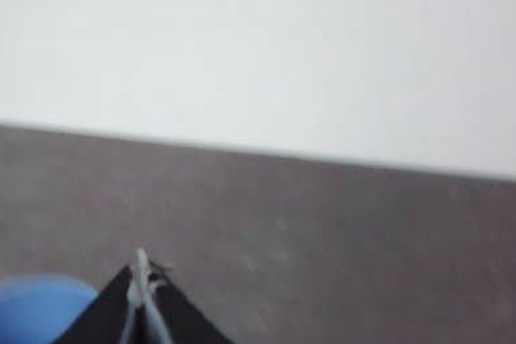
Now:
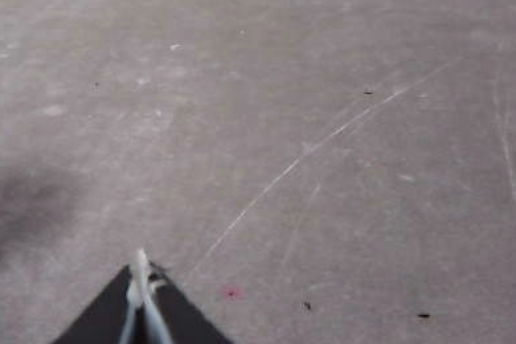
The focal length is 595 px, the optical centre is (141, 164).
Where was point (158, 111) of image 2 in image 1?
[267, 303]
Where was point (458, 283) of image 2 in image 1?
out of view
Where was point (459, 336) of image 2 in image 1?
out of view
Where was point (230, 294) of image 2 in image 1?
out of view
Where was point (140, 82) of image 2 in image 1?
[250, 264]
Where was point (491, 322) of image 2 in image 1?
out of view
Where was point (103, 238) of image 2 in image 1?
out of view
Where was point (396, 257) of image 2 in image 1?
out of view
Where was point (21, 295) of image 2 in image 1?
out of view
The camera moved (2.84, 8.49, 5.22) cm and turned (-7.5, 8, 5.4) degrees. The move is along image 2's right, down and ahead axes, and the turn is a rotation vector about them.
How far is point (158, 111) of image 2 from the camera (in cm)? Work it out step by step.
Match in image 1: (267, 303)
Lens distortion: small
Corrected for the turn = (267, 303) rotated by (7.5, -8, -5.4) degrees = (189, 213)
Disparity in y = 213 - 111 = 102 px
Pixels from centre = 213 - 164 = 49 px
Depth = (focal length * move down - pixels from centre * move ahead) / disparity = (595 * 8.49 - 49 * 5.22) / 102 = (5051.55 - 255.78) / 102 = 4795.77 / 102 = 47.0 cm
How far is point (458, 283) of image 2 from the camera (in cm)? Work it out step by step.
Match in image 1: out of view, so can't triangulate
Depth ≈ 29.8 cm
